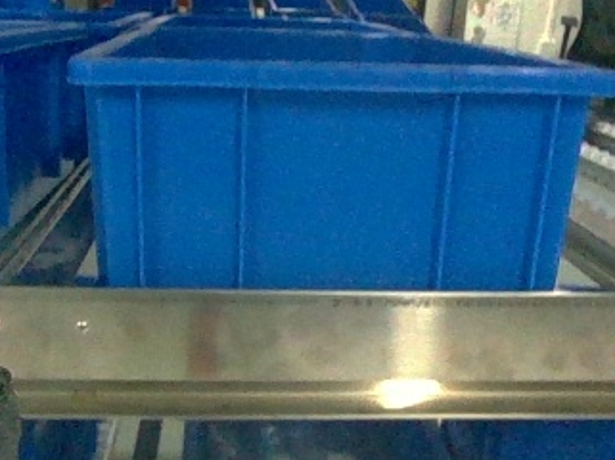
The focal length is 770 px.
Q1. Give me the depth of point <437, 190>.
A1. 0.513 m.

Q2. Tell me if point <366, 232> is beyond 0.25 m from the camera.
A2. Yes.

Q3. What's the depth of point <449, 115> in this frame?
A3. 0.495 m.

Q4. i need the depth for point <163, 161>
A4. 0.486 m.

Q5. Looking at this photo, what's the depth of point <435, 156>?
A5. 0.504 m.

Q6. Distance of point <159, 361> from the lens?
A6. 0.520 m.

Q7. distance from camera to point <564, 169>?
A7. 0.513 m.

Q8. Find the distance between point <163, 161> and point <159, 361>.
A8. 0.138 m.

